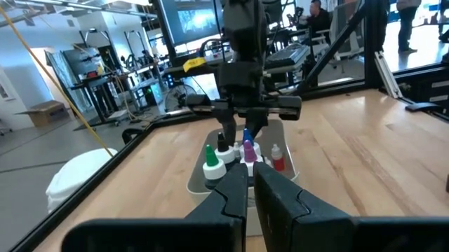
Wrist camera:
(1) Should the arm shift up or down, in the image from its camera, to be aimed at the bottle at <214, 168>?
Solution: It has to go down to point at the bottle at <214, 168>.
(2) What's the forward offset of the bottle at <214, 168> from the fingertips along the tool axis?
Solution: 14.5 cm.
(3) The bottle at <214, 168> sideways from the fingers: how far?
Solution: About 2.5 cm left.
